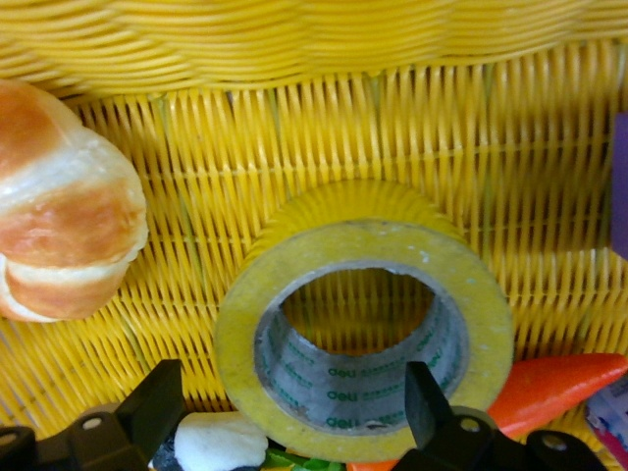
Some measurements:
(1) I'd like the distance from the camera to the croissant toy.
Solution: 12.4 cm
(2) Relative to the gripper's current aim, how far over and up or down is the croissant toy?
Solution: left by 7.4 cm; up by 7.6 cm
